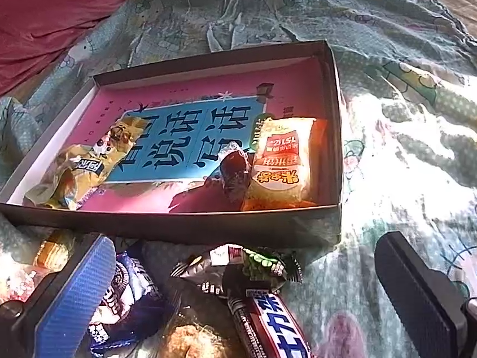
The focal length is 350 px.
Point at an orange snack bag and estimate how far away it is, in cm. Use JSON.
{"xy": [287, 152], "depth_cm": 23.8}
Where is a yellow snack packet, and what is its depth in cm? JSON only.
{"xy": [80, 167], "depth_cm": 27.4}
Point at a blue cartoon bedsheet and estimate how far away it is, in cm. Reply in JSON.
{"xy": [456, 160], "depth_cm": 24.0}
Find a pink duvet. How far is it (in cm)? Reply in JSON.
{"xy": [30, 17], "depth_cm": 65.7}
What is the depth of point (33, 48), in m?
0.649
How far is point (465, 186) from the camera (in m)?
0.223
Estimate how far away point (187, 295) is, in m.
0.186
